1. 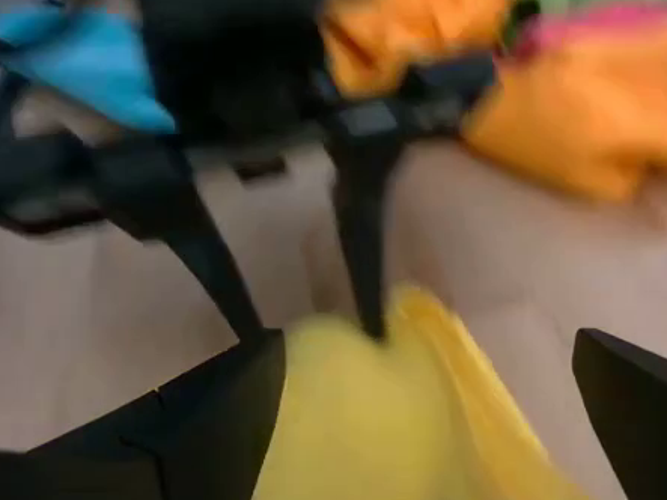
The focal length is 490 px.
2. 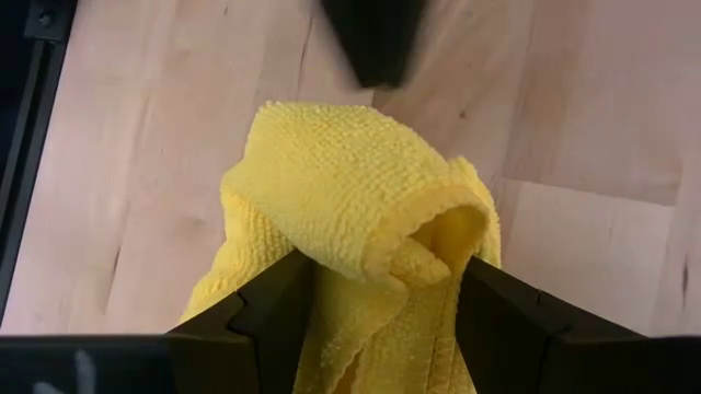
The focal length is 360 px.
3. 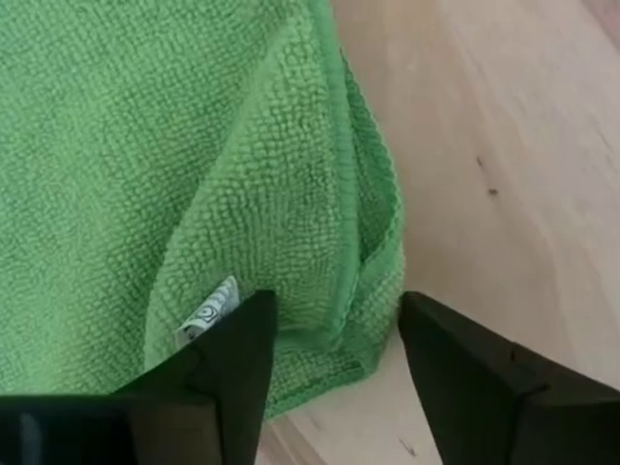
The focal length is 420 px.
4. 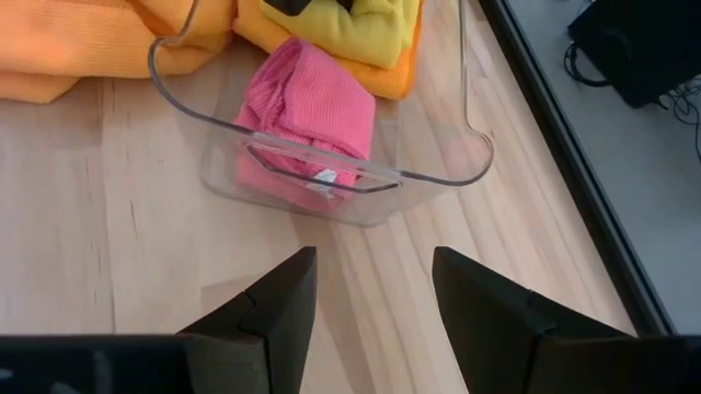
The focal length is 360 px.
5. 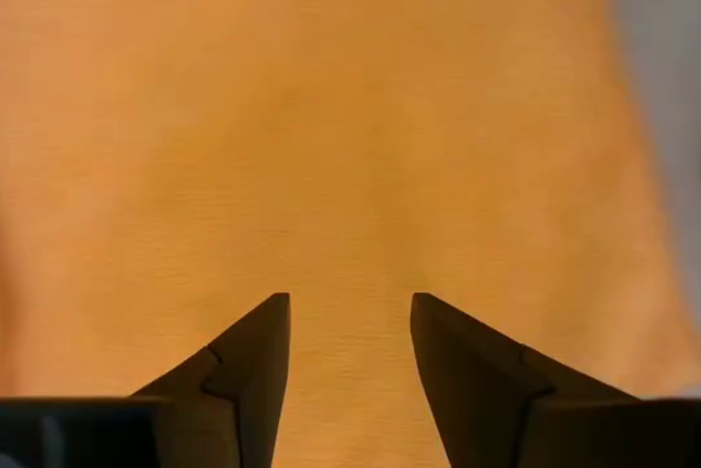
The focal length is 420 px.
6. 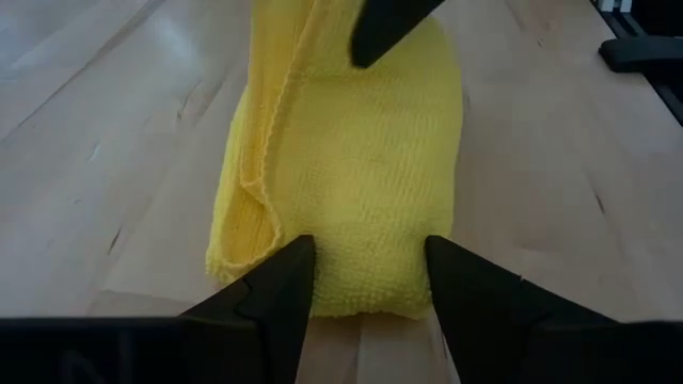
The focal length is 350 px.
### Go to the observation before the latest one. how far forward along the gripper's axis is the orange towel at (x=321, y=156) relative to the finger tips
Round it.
Roughly 5 centimetres.

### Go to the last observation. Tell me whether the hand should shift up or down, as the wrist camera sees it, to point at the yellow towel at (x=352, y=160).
Up, in its own frame.

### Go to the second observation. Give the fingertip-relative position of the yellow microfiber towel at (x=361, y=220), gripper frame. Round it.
Travel 1 centimetre to the left, 2 centimetres up and 3 centimetres back.

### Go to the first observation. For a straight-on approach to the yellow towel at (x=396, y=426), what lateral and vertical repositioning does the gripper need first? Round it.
Needs 1 centimetre to the left and 5 centimetres down to point at the yellow towel at (x=396, y=426).

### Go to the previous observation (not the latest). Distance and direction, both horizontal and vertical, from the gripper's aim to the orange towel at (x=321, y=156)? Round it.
Move 1 centimetre to the left and 3 centimetres up to align with the orange towel at (x=321, y=156).

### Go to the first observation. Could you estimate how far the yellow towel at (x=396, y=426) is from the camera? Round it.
I'd say 16 centimetres.

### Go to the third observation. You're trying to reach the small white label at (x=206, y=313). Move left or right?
Left.

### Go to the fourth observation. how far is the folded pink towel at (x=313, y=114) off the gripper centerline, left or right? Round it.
Approximately 3 centimetres to the left.

